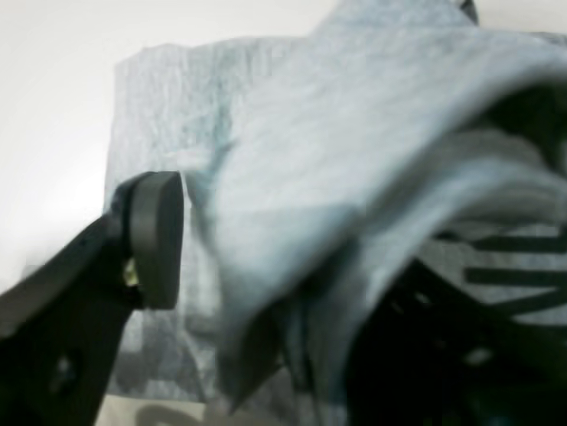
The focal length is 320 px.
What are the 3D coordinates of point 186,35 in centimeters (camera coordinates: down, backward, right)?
(-9.7, -17.3, -5.3)

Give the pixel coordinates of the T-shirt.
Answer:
[323,148]

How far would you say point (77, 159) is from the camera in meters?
0.185

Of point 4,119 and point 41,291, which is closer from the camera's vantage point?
point 41,291

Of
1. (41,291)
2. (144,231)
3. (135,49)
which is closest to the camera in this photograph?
(41,291)

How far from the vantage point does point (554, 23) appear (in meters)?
0.146

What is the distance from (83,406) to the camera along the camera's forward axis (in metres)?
0.063

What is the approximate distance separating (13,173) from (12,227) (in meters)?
0.036

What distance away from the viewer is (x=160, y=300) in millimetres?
86

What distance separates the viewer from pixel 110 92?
0.589 ft

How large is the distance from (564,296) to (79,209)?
0.240 m

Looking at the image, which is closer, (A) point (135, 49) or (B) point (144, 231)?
(B) point (144, 231)

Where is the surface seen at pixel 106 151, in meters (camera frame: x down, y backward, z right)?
(-0.036, -0.181, -0.105)

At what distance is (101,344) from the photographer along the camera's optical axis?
69mm

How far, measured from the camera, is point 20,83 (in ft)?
0.623

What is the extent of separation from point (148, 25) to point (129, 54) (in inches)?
0.77

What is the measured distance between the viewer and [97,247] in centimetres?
7.0

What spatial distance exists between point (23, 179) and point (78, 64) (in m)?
0.082
